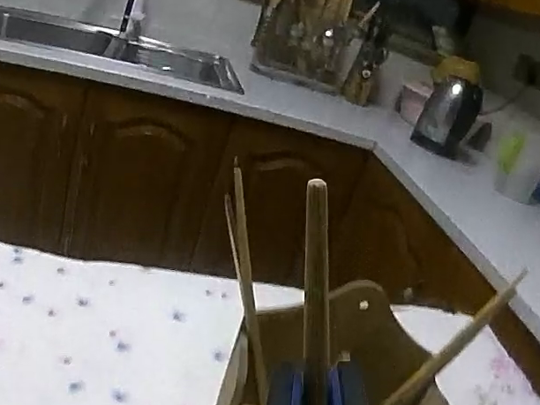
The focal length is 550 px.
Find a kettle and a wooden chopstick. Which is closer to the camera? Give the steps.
Kettle: pixel (449, 112), depth ~ 144.4 cm
Wooden chopstick: pixel (314, 307), depth ~ 11.4 cm
Compare the depths: 11.4 < 144.4
Answer: wooden chopstick
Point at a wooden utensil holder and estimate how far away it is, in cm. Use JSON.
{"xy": [361, 311], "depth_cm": 37.3}
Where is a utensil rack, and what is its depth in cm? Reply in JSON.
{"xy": [310, 33], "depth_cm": 157.9}
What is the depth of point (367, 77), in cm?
168.8
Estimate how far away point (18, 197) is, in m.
1.21
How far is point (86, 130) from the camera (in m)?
1.18
